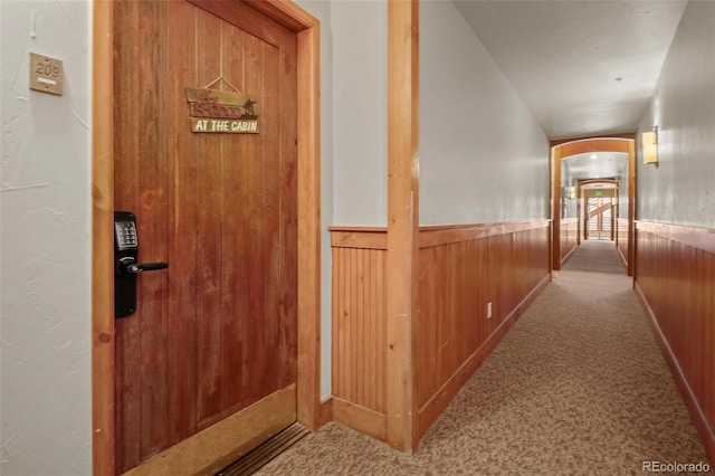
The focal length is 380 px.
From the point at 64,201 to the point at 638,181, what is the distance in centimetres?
657

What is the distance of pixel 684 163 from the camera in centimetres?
257

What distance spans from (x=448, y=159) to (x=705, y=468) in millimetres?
1827

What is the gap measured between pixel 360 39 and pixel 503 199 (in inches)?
91.5

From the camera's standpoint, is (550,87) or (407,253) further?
(550,87)

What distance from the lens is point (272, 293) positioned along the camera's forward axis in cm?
173

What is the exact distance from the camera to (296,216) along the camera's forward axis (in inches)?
71.7

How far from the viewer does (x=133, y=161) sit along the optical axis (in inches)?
48.1

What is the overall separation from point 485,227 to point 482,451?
1608mm

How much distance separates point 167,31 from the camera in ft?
4.25

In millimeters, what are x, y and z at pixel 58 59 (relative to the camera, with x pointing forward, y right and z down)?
(1005, -787, -469)

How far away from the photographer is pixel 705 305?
6.09ft

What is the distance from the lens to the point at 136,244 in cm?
122

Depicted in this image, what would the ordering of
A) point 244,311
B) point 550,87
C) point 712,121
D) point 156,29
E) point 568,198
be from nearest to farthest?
point 156,29 → point 244,311 → point 712,121 → point 550,87 → point 568,198

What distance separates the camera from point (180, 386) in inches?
54.8

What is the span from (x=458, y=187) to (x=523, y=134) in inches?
98.7

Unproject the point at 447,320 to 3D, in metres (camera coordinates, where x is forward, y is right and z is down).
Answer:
(2.18, 0.51, 0.47)

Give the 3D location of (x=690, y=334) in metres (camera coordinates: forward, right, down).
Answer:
(2.11, 1.84, 0.53)

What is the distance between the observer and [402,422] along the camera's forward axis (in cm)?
169

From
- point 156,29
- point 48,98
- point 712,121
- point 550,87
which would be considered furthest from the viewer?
point 550,87

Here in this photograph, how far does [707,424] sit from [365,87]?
214 cm

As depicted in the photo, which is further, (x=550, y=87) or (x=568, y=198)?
(x=568, y=198)

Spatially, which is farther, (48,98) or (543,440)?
(543,440)
